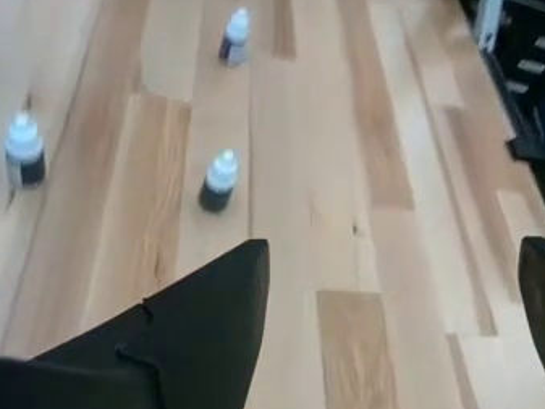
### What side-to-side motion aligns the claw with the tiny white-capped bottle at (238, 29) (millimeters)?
My estimate is 102 millimeters left.

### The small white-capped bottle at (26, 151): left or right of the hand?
Left for the small white-capped bottle at (26, 151).

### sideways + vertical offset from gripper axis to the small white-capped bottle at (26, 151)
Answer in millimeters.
You'd move 190 millimeters left and 31 millimeters down.

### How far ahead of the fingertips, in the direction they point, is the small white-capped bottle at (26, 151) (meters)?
Close to 0.177 meters.

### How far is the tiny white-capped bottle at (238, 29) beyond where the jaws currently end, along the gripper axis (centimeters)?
34.0 centimeters forward.

